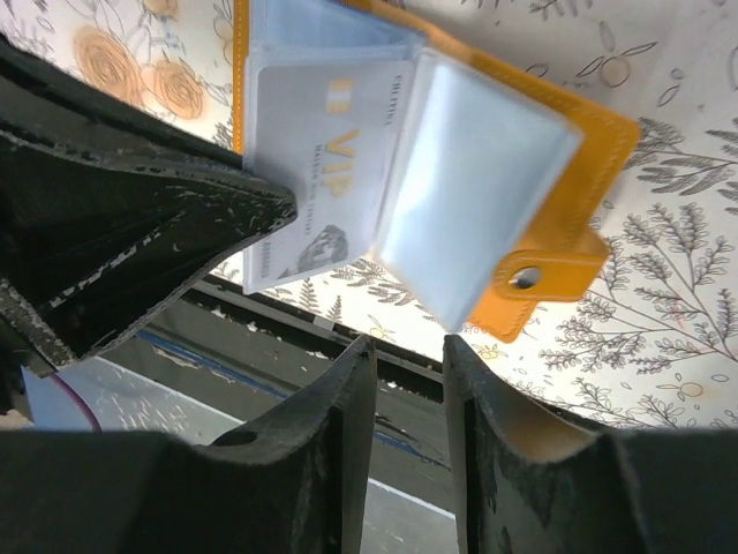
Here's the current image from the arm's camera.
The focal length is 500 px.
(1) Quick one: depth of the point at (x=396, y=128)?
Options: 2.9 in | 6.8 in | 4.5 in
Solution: 6.8 in
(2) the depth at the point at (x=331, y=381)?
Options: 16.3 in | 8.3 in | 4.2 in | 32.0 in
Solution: 4.2 in
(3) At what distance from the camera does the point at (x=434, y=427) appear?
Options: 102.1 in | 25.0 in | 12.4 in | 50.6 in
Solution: 12.4 in
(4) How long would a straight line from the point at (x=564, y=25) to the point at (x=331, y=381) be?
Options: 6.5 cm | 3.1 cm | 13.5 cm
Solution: 13.5 cm
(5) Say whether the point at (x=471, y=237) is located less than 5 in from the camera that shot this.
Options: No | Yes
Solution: No
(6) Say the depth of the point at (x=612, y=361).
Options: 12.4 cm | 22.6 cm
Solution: 22.6 cm
